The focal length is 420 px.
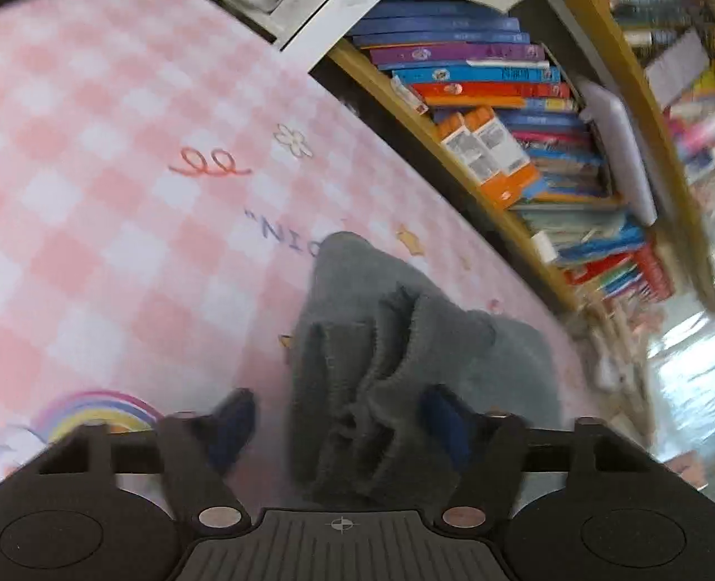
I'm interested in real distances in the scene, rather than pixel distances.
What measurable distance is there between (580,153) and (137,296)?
613 mm

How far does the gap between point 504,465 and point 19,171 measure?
0.694ft

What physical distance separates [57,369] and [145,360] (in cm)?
3.8

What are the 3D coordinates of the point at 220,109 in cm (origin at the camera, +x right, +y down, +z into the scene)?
(-9.8, -13.2, 27.0)

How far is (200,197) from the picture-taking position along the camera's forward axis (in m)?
0.22

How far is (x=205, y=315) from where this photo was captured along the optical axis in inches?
7.22

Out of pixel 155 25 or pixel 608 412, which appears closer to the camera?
pixel 155 25

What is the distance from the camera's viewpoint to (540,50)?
0.45 meters

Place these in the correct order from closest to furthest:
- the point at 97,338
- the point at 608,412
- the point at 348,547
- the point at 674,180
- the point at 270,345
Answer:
the point at 348,547 < the point at 97,338 < the point at 270,345 < the point at 674,180 < the point at 608,412

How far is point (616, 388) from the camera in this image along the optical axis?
1.956 ft

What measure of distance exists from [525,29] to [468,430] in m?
0.55

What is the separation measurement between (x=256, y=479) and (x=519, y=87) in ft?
1.80

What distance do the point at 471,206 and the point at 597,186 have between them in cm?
23.0

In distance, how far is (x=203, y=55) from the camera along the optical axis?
289mm

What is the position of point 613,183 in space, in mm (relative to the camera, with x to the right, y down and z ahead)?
(415, -174, 566)

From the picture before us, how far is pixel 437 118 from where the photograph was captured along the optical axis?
1.737 ft

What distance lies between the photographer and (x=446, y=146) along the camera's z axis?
0.51 metres

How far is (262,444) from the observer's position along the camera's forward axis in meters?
0.17

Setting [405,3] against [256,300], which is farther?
[405,3]

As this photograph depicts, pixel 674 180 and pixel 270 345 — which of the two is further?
pixel 674 180

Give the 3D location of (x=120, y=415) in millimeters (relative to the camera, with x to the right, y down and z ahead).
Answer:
(-88, 47, 132)

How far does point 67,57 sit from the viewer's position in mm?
181

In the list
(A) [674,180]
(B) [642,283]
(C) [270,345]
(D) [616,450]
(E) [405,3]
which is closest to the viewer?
(D) [616,450]
